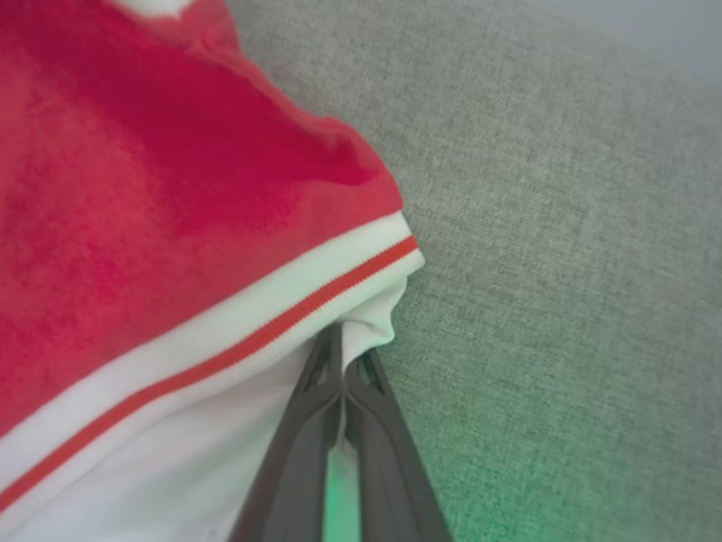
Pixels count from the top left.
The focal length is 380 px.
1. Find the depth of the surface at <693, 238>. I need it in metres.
0.112m
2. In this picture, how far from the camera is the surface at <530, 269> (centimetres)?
10.2cm
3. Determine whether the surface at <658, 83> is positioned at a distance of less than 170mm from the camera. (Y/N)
Y
